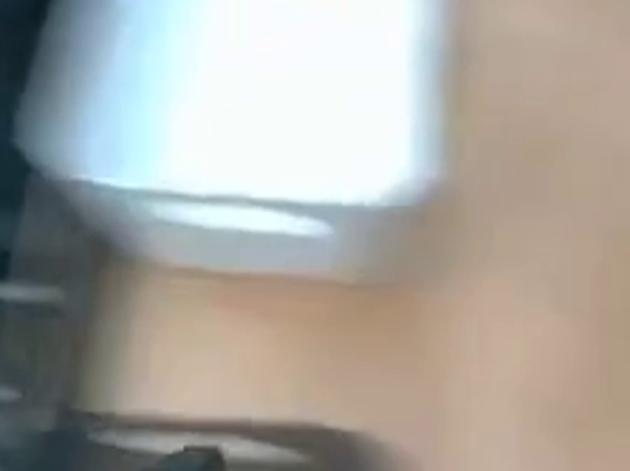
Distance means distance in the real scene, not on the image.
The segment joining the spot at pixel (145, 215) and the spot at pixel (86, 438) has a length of 0.092 m.
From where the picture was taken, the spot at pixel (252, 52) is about 0.398 m away.
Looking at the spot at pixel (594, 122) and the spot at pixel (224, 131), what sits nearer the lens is the spot at pixel (224, 131).
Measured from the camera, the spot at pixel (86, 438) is 0.365 m away.
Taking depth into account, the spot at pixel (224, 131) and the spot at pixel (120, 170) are 0.044 m apart.
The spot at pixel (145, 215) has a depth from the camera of 0.365 m.
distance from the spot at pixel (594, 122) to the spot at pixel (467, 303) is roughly 0.116 m
